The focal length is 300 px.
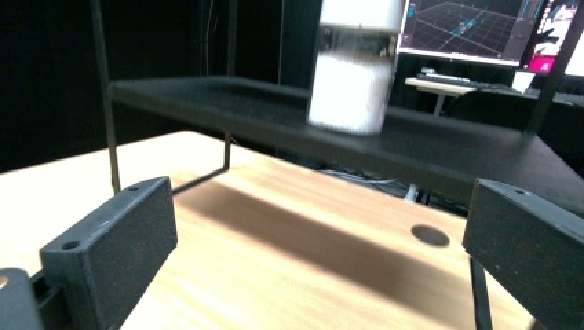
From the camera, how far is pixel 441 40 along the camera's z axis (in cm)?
147.7

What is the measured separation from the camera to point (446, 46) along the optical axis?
57.92 inches

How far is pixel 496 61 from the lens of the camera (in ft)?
4.58

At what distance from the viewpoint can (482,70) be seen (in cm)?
145.7

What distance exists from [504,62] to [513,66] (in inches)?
1.56

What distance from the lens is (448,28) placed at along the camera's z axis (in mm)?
1450

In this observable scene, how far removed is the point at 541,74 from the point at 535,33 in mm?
183

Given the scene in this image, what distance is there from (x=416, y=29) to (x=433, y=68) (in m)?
0.22

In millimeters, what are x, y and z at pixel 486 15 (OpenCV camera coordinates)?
(904, -691, 1375)

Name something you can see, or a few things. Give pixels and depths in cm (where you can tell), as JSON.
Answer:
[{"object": "monitor", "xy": [470, 28], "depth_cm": 141.1}, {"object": "white container", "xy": [351, 70]}]

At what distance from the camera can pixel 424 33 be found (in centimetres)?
149.8

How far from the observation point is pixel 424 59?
1.57 m

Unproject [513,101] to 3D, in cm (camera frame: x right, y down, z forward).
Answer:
(68.8, -19.8, 92.3)

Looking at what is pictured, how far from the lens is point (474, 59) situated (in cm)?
143.5
